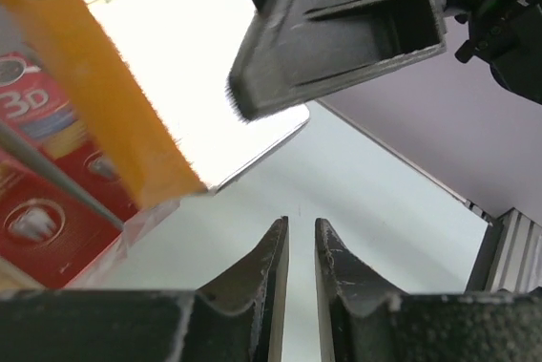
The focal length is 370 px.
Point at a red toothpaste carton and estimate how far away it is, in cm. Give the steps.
Pixel: (54, 242)
Edges: (12, 275), (66, 193)
Apparent size = sqrt((66 - 12)^2 + (275 - 193)^2) = 98 px
True size ≈ 6.3 cm
Depth = focal length * true size / apparent size = 370 * 6.3 / 98 = 23.8 cm
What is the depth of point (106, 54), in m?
0.085
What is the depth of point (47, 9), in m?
0.086
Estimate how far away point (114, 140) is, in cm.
9.9
